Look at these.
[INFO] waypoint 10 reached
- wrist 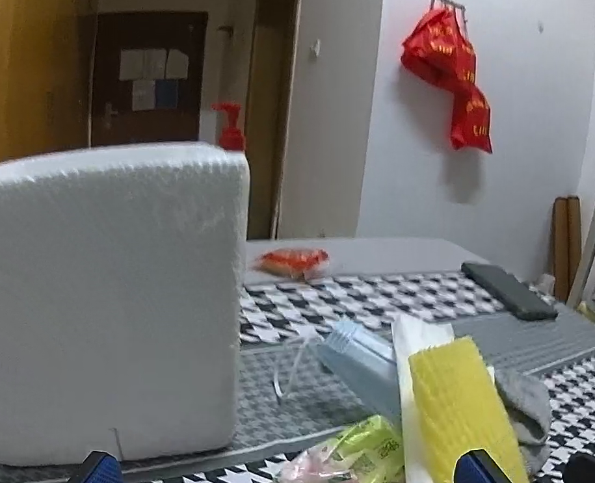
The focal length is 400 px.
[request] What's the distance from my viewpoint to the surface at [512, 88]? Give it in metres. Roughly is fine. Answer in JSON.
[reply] {"answer_m": 1.6}
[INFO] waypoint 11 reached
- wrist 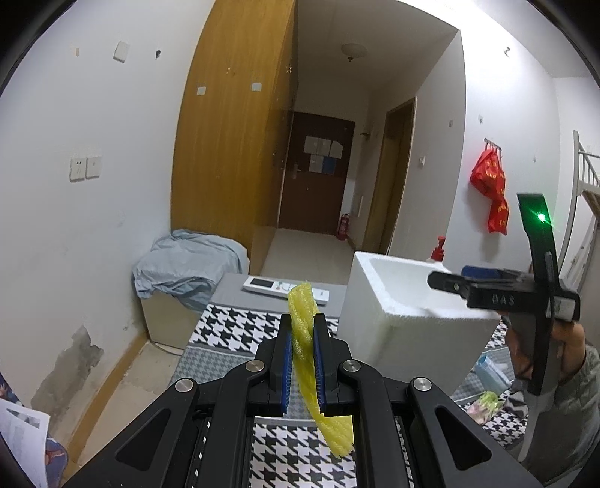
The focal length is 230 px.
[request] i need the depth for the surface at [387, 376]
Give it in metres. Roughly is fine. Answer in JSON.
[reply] {"answer_m": 0.2}
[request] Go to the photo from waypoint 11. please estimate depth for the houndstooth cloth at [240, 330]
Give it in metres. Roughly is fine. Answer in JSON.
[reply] {"answer_m": 0.4}
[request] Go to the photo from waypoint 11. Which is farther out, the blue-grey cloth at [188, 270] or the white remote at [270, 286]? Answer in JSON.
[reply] {"answer": "blue-grey cloth"}
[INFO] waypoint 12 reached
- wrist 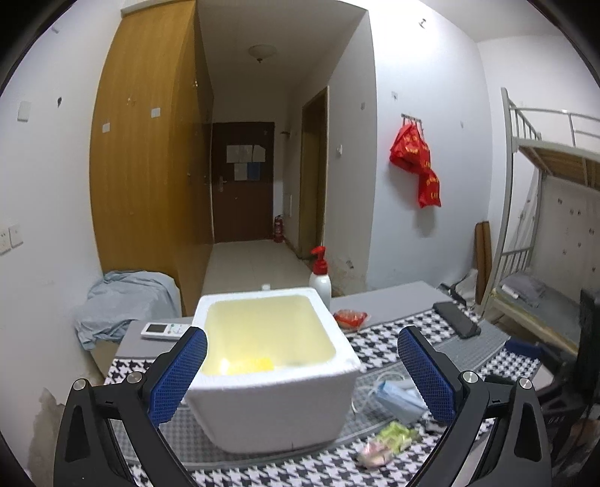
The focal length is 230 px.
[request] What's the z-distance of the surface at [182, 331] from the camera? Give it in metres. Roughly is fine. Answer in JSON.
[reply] {"answer_m": 0.4}
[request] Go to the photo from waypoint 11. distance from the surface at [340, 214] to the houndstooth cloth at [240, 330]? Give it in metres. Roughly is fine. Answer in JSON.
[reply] {"answer_m": 3.8}
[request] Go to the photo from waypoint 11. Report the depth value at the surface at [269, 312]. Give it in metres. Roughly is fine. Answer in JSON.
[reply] {"answer_m": 0.5}
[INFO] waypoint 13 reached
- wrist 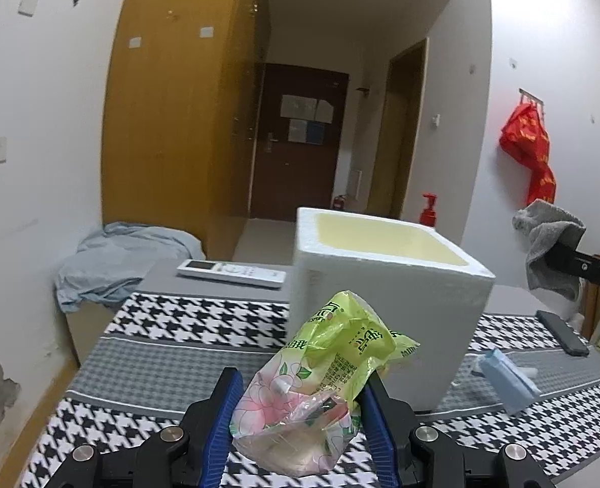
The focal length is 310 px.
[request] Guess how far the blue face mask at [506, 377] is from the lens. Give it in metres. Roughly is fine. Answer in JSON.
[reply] {"answer_m": 0.3}
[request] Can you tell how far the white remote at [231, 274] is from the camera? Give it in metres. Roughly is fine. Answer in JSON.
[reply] {"answer_m": 0.5}
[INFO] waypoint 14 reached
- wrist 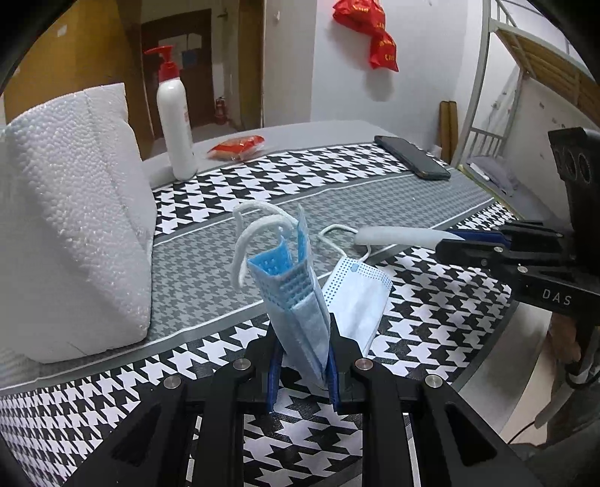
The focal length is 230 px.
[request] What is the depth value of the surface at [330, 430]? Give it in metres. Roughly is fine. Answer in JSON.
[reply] {"answer_m": 0.1}
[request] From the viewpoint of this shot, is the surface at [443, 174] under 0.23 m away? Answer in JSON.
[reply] {"answer": false}
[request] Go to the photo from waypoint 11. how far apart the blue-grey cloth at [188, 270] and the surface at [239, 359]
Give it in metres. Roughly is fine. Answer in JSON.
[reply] {"answer_m": 0.9}
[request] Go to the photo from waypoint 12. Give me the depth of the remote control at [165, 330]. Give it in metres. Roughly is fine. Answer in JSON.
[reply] {"answer_m": 0.4}
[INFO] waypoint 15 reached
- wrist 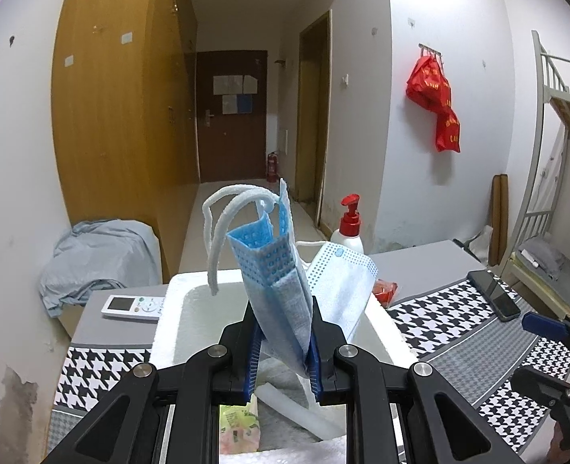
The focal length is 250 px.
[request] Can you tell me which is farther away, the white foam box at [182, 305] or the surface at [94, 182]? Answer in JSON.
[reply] {"answer": "surface at [94, 182]"}
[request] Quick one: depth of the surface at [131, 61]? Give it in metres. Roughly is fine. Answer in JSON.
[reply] {"answer_m": 0.8}
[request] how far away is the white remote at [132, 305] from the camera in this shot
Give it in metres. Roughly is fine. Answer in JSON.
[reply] {"answer_m": 0.4}
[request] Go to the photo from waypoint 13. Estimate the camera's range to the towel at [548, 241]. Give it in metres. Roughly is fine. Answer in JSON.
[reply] {"answer_m": 0.2}
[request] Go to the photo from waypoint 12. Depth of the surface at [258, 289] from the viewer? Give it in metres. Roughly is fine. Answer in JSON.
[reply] {"answer_m": 2.3}
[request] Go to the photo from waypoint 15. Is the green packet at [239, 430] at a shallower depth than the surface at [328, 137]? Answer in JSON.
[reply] {"answer": true}
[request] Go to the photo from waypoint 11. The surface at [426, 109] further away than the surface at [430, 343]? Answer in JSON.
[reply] {"answer": true}
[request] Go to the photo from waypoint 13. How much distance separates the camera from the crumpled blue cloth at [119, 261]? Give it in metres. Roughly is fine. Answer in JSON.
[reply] {"answer_m": 1.1}
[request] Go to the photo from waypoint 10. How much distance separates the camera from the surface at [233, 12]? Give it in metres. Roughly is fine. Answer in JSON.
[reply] {"answer_m": 3.2}
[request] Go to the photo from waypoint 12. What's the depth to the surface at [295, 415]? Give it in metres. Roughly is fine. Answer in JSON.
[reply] {"answer_m": 0.2}
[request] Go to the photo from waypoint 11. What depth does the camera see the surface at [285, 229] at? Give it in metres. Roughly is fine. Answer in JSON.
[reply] {"answer_m": 3.9}
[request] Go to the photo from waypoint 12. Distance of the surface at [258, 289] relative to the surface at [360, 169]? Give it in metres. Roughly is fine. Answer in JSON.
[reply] {"answer_m": 1.5}
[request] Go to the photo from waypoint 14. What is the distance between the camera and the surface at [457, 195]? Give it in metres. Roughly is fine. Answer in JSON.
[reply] {"answer_m": 0.3}
